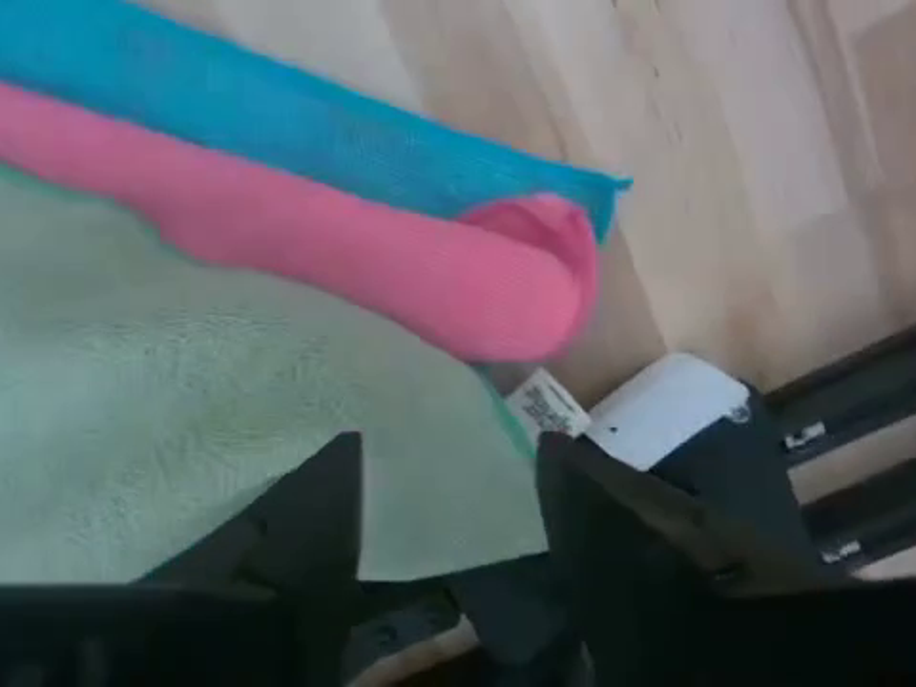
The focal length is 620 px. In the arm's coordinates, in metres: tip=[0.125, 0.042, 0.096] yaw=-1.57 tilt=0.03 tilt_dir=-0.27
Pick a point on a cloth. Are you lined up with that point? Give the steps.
Cloth: at (485, 283)
Where the gripper would land: (423, 318)
Gap right in the image ≈ 0.019 m
Gap up in the image ≈ 0.010 m
Image right, in the arm's axes = (cos(yaw), sin(yaw)) = (cos(-1.57), sin(-1.57)) = (0.001, -1.000)
Image up, in the arm's axes = (-sin(yaw), cos(yaw)) = (1.000, 0.001)
Move = gap right × image right + gap up × image up = 0.019 × (0.001, -1.000) + 0.010 × (1.000, 0.001) = (0.010, -0.019) m
Goal = tip + move = (0.125, 0.042) + (0.010, -0.019) = (0.135, 0.023) m
Length of the move = √(0.010² + (-0.019)²) = 0.021 m
Lined up (within 0.02 m)? 0.021 ≥ 0.02, so no
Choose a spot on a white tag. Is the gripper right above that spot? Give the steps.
White tag: at (544, 407)
Where the gripper would land: (423, 318)
Gap right in the image ≈ 0.041 m
Gap up in the image ≈ -0.031 m
Image right, in the arm's axes = (cos(yaw), sin(yaw)) = (cos(-1.57), sin(-1.57)) = (0.001, -1.000)
Image up, in the arm's axes = (-sin(yaw), cos(yaw)) = (1.000, 0.001)
Move = gap right × image right + gap up × image up = 0.041 × (0.001, -1.000) + (-0.031) × (1.000, 0.001) = (-0.031, -0.041) m
Goal = tip + move = (0.125, 0.042) + (-0.031, -0.041) = (0.094, 0.001) m
Length of the move = √((-0.031)² + (-0.041)²) = 0.051 m
Lined up (within 0.02 m)? 0.051 ≥ 0.02, so no
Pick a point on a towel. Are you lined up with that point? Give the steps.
Towel: at (98, 54)
Where the gripper would land: (423, 318)
Gap right in the image ≈ -0.098 m
Gap up in the image ≈ 0.076 m
Image right, in the arm's axes = (cos(yaw), sin(yaw)) = (cos(-1.57), sin(-1.57)) = (0.001, -1.000)
Image up, in the arm's axes = (-sin(yaw), cos(yaw)) = (1.000, 0.001)
Move = gap right × image right + gap up × image up = -0.098 × (0.001, -1.000) + 0.076 × (1.000, 0.001) = (0.076, 0.098) m
Goal = tip + move = (0.125, 0.042) + (0.076, 0.098) = (0.201, 0.140) m
Length of the move = √(0.076² + 0.098²) = 0.124 m
Lined up (within 0.02 m)? 0.124 ≥ 0.02, so no
